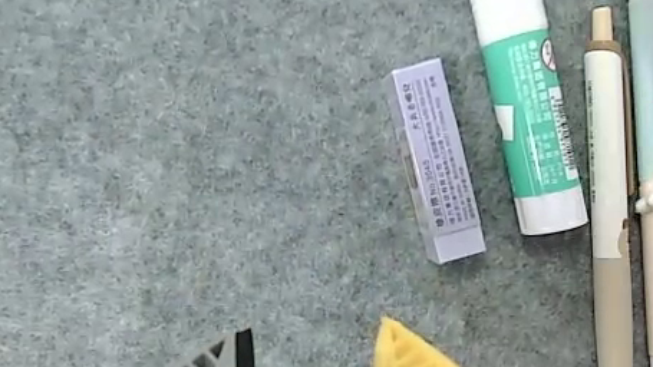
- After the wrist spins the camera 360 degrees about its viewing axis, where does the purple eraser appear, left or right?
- Right
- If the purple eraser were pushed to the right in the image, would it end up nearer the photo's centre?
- No
